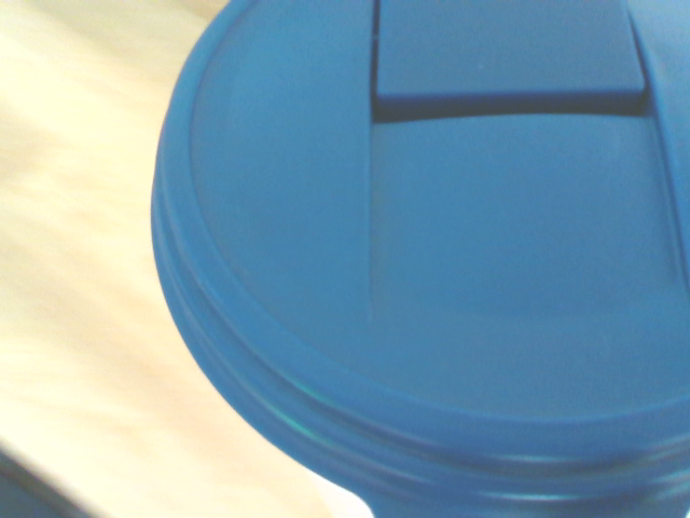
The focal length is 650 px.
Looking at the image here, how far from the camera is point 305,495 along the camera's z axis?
354 millimetres

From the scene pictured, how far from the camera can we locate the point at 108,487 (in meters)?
0.349

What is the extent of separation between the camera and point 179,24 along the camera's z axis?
411mm

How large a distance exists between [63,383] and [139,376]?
4.0cm

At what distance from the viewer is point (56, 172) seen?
385 millimetres

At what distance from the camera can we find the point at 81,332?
365 millimetres

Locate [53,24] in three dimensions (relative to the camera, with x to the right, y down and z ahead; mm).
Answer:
(-180, -141, 406)

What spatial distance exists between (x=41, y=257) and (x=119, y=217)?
0.047 meters

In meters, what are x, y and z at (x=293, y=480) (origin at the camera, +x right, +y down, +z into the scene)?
(-0.028, 0.122, 0.354)

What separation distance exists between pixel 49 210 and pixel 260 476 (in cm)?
19.2

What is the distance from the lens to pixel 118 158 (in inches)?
15.33

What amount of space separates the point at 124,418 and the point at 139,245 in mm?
96

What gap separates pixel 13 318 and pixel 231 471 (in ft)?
0.480

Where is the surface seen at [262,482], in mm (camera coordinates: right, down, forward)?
(-45, 123, 353)

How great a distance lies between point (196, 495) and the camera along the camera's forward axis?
350mm

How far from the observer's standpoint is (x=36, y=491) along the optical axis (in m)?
0.346

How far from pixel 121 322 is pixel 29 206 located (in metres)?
0.087

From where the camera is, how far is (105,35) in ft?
1.333
